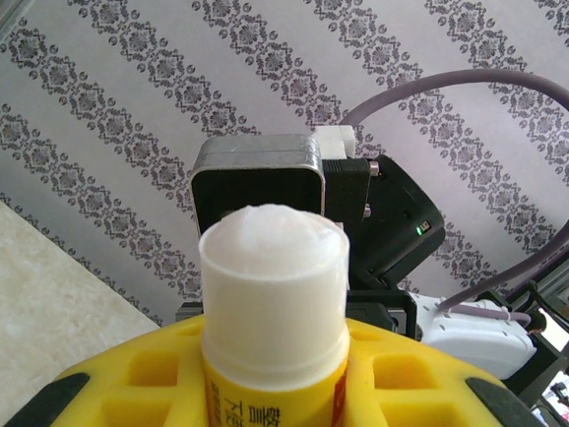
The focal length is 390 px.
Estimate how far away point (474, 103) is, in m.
0.671
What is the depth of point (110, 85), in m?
0.648
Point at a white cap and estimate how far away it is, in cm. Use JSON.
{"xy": [274, 260], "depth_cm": 5.7}
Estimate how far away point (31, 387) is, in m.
0.445
